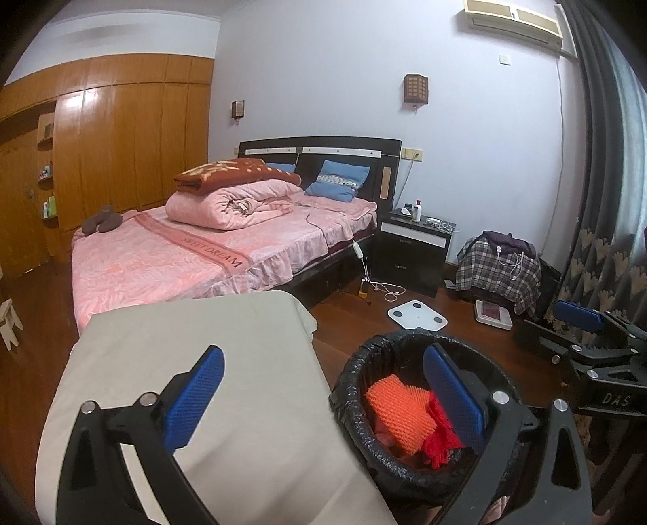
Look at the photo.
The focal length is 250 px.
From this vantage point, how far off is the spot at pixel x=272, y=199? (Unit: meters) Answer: 1.4 m.
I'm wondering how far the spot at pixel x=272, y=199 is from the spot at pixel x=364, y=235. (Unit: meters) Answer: 0.7 m.
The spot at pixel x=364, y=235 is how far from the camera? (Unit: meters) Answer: 1.7 m.
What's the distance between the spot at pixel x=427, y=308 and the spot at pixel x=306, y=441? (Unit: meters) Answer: 1.3 m.
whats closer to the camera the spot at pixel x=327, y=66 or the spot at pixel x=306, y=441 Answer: The spot at pixel x=306, y=441.
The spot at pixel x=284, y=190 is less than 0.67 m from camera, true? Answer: No.
